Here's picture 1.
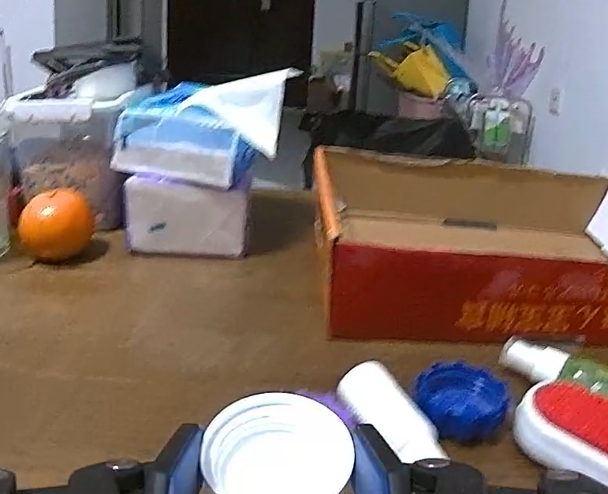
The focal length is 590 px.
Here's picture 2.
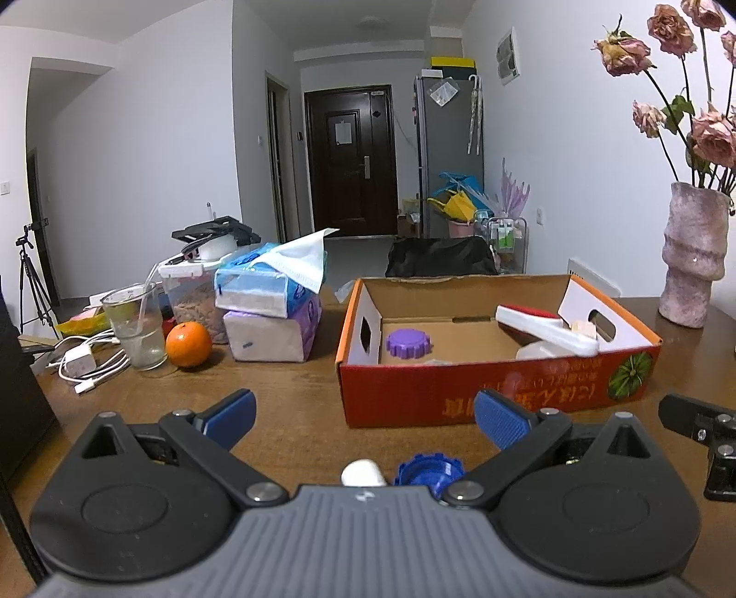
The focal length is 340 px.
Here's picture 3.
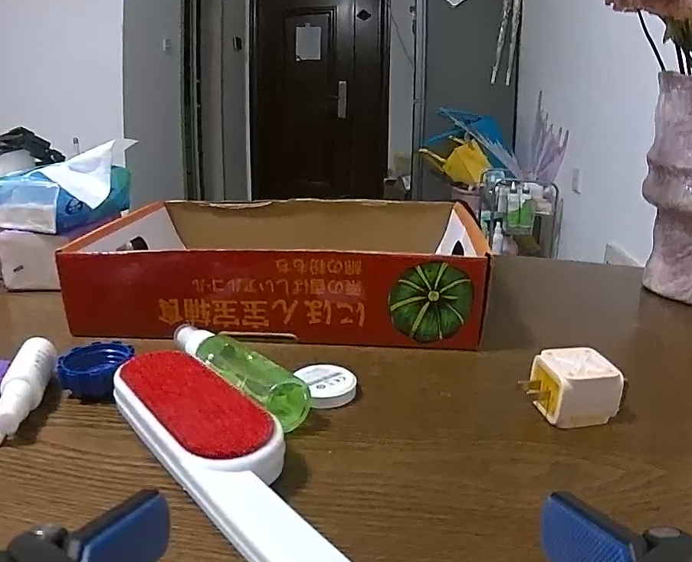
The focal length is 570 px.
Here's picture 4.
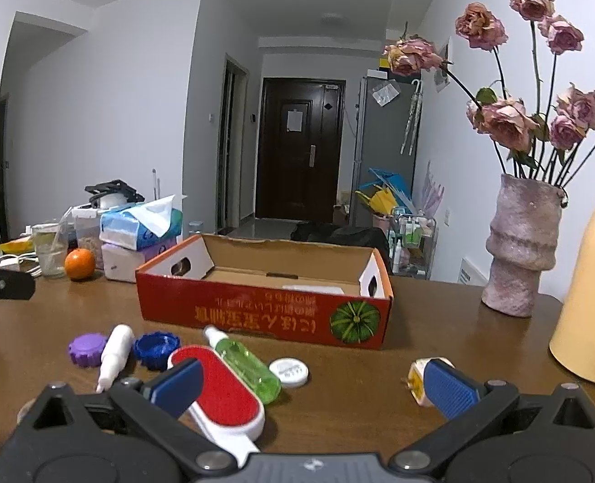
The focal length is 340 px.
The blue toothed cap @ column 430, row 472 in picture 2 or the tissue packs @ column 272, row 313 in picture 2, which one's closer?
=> the blue toothed cap
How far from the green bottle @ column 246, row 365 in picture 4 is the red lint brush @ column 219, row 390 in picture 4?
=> 48 mm
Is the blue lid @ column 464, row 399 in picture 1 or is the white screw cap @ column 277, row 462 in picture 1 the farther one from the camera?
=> the blue lid
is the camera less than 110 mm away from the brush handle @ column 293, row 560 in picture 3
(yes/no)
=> no
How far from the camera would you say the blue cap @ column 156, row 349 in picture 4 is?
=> 354 mm
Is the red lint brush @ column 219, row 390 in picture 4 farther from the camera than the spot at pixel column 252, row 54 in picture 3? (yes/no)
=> no
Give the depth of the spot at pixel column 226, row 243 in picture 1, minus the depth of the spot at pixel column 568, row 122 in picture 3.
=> -1477 mm
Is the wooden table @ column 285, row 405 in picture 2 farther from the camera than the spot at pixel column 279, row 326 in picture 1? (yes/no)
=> no
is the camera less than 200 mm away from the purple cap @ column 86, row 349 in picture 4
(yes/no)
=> no
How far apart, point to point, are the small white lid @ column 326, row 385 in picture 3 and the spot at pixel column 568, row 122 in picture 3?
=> 1951 mm
